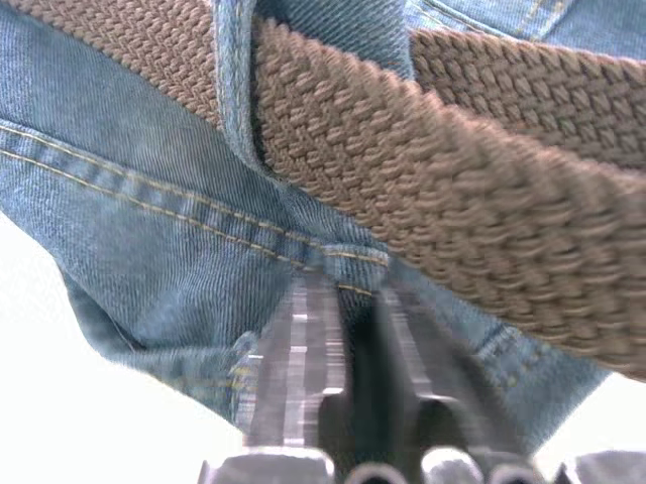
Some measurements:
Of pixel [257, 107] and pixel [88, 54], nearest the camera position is pixel [257, 107].
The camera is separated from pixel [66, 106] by 12.0 centimetres.
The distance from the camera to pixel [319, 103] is 6.9 centimetres.
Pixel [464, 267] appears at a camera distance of 6.6 centimetres.
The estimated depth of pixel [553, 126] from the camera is 8.4 centimetres.
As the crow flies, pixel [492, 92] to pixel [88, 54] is 11.6 centimetres.
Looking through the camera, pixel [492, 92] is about 8.7 centimetres away.
